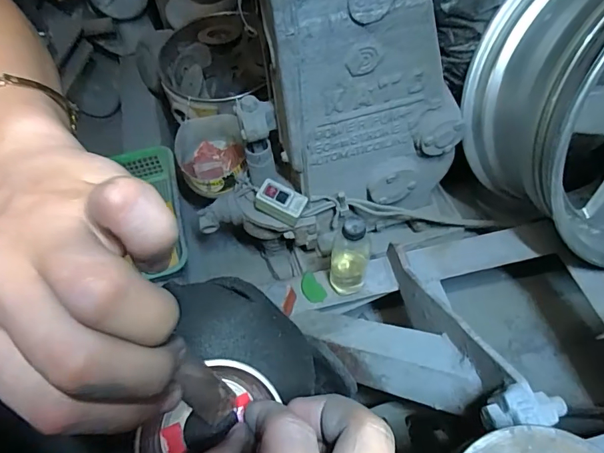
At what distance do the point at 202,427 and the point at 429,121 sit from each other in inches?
23.73

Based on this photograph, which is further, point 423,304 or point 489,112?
point 489,112

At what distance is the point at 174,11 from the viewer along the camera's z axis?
3.382ft

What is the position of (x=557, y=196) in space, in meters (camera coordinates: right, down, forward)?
(0.335, -0.039, 0.564)

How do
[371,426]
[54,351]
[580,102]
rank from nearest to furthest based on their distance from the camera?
[54,351] < [371,426] < [580,102]

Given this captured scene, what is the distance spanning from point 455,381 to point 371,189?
0.369 meters

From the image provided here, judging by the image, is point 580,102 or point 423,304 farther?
point 423,304

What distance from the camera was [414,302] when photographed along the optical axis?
0.624m

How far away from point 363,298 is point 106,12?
92.1 centimetres

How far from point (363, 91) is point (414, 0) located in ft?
0.426

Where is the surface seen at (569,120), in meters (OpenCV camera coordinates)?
(0.324, -0.128, 0.521)

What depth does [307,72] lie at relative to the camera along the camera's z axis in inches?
21.86

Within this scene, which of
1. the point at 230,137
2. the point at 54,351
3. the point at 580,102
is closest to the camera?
the point at 54,351

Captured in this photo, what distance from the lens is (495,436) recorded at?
0.998 feet

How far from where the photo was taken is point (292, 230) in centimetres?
77.4

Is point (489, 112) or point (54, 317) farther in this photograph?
point (489, 112)

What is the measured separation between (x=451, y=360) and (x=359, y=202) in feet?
1.092

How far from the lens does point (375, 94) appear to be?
615 mm

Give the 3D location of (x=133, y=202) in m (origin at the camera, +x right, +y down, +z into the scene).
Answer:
(-0.052, -0.008, 0.134)

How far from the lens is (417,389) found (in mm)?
533

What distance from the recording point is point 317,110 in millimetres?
609

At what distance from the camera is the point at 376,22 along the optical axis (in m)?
0.525

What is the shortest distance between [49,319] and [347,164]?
62.3cm
